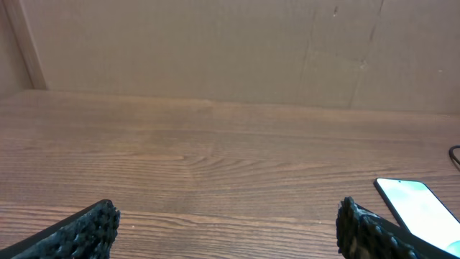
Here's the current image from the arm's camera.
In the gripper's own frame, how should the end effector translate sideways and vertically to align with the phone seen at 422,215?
It's 25.6 centimeters right and 16.5 centimeters down in the gripper's frame.
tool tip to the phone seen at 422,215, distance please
Around 34.2 centimeters, I'd say.
